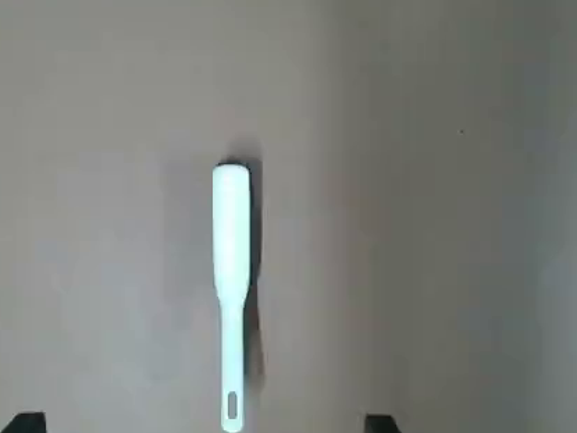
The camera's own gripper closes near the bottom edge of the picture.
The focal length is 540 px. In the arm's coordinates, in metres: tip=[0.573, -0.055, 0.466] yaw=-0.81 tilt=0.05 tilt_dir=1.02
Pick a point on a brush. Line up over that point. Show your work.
Brush: pixel (231, 290)
Spot straight below the gripper: (241, 266)
Offset right in the picture ≈ -0.011 m
Offset up in the picture ≈ -0.026 m
Picture right, in the arm's axes = (cos(yaw), sin(yaw)) = (cos(-0.81), sin(-0.81)) = (0.689, -0.724)
Picture up, in the arm's axes = (-sin(yaw), cos(yaw)) = (0.724, 0.689)
Move = offset right × picture right + offset up × picture up = -0.011 × (0.689, -0.724) + (-0.026) × (0.724, 0.689) = (-0.026, -0.010) m
Goal = tip + move = (0.573, -0.055) + (-0.026, -0.010) = (0.547, -0.065) m
Distance to move = √((-0.026)² + (-0.010)²) = 0.028 m
Lined up before the move (within 0.02 m)? 0.028 ≥ 0.02, so no
